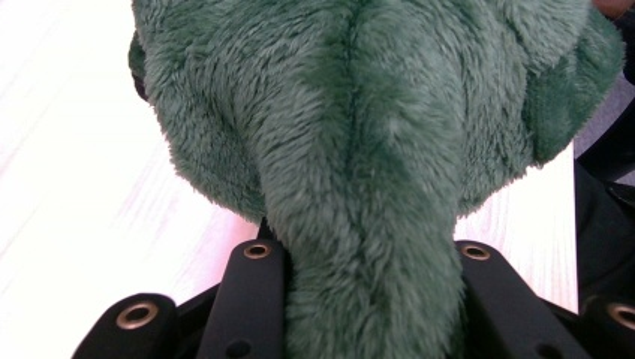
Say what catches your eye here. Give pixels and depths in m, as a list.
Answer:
- toy (367, 284): 0.064 m

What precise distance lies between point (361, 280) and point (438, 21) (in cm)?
6.1

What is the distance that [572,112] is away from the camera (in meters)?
0.09

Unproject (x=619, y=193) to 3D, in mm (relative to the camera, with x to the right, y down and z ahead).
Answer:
(356, 16, 381)

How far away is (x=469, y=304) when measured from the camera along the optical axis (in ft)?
0.21

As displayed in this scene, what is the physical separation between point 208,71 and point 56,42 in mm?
270

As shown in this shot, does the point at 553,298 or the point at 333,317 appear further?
the point at 553,298

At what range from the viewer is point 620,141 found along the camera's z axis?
440 millimetres

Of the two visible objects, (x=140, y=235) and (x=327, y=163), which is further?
(x=140, y=235)

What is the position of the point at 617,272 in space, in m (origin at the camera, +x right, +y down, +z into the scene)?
(0.315, 0.098, 0.339)

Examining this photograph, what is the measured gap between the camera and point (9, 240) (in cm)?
20.3

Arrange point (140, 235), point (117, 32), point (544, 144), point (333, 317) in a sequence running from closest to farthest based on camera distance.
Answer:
point (333, 317), point (544, 144), point (140, 235), point (117, 32)

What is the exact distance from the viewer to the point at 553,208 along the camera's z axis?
0.821ft

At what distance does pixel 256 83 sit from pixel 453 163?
0.05 meters

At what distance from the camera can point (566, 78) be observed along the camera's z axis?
0.08m

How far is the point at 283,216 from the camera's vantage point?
0.07 m

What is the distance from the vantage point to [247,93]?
3.08 inches

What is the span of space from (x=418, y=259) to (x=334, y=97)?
0.126ft
